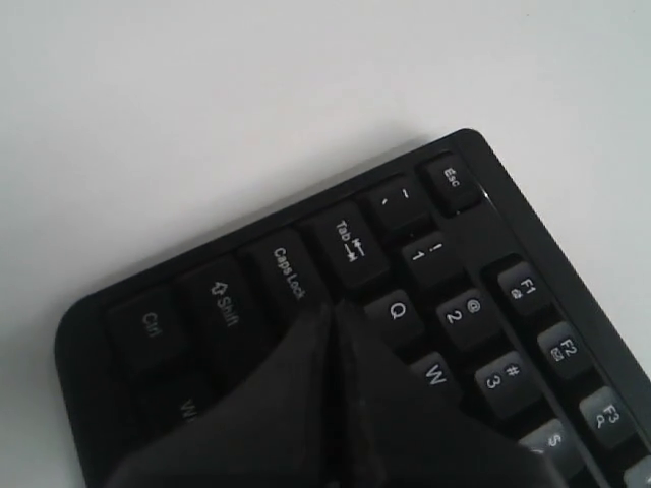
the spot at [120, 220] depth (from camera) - 15.6 cm
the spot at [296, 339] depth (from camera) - 9.5 cm
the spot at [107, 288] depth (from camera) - 13.7 cm
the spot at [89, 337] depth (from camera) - 13.2 cm
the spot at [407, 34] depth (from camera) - 19.6 cm
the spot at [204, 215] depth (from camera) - 16.0 cm
